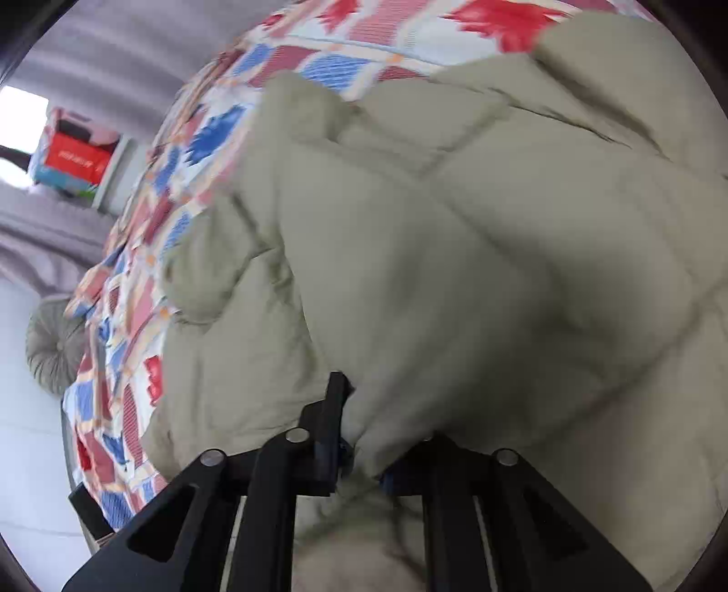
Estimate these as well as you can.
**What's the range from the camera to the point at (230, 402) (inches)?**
6.2 in.

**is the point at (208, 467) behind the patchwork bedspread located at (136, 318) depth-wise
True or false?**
False.

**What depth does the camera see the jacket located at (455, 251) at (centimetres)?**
9.0 cm.

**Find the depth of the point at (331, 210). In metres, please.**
0.116 m.

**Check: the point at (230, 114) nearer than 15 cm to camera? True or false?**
False.

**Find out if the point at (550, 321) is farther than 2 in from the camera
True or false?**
True.

